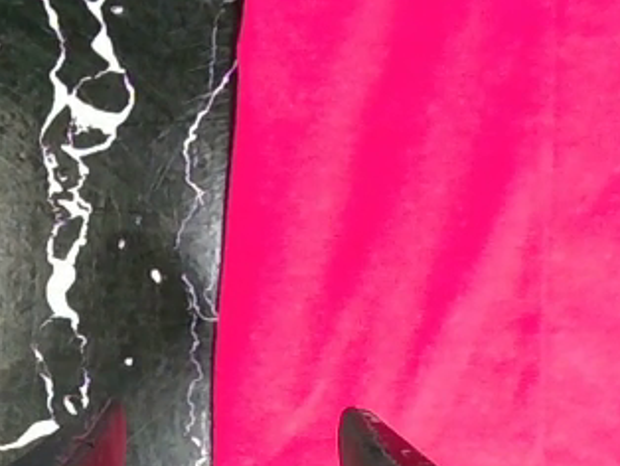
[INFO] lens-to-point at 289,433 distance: 26 cm.
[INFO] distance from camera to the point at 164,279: 25 cm.
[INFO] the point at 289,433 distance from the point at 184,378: 4 cm.
